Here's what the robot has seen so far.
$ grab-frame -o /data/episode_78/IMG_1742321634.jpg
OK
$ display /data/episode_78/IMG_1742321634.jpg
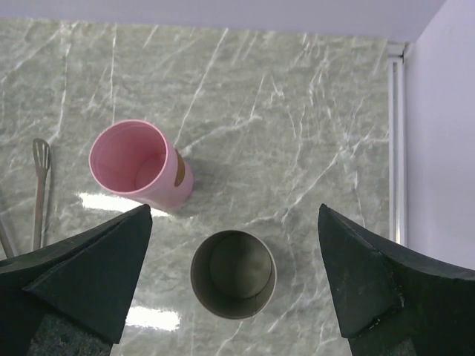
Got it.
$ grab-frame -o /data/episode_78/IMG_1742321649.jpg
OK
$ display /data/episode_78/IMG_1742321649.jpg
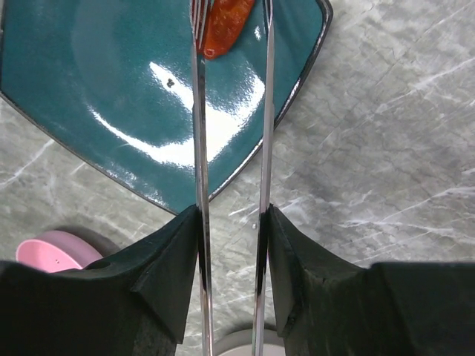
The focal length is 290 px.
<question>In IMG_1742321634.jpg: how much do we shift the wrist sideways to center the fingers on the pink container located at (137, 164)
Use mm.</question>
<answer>Something like 181 mm left.</answer>
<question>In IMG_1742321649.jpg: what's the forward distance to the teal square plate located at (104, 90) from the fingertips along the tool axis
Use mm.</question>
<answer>93 mm ahead.</answer>
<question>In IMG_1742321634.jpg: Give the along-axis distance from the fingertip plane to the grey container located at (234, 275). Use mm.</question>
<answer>About 99 mm.</answer>
